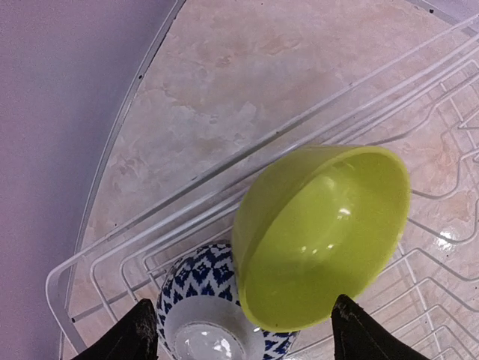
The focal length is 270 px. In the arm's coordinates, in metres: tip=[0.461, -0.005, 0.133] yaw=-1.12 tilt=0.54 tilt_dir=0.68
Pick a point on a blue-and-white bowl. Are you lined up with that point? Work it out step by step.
Blue-and-white bowl: pixel (200, 296)
Spot straight below the gripper: (263, 250)
Error right in the picture: about -0.033 m
Error up in the picture: about -0.015 m
Picture right, in the arm's axes = (cos(yaw), sin(yaw)) = (cos(-1.12), sin(-1.12)) = (0.436, -0.900)
Picture up, in the arm's axes = (-sin(yaw), cos(yaw)) = (0.900, 0.436)
Move = error right * picture right + error up * picture up = -0.033 * (0.436, -0.900) + (-0.015) * (0.900, 0.436) = (-0.028, 0.023) m
New position = tip + move = (0.461, -0.005) + (-0.028, 0.023) = (0.433, 0.018) m
Length of the move = sqrt((-0.028)^2 + 0.023^2) = 0.036 m
Lined up (within 0.02 m)? 0.036 >= 0.02, so no
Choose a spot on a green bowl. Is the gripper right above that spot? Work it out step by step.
Green bowl: pixel (322, 232)
Spot straight below the gripper: (263, 250)
Error right in the picture: about 0.041 m
Error up in the picture: about 0.021 m
Picture right, in the arm's axes = (cos(yaw), sin(yaw)) = (cos(-1.12), sin(-1.12)) = (0.436, -0.900)
Picture up, in the arm's axes = (-sin(yaw), cos(yaw)) = (0.900, 0.436)
Move = error right * picture right + error up * picture up = 0.041 * (0.436, -0.900) + 0.021 * (0.900, 0.436) = (0.037, -0.028) m
New position = tip + move = (0.461, -0.005) + (0.037, -0.028) = (0.498, -0.033) m
Length of the move = sqrt(0.037^2 + (-0.028)^2) = 0.046 m
Lined up (within 0.02 m)? 0.046 >= 0.02, so no
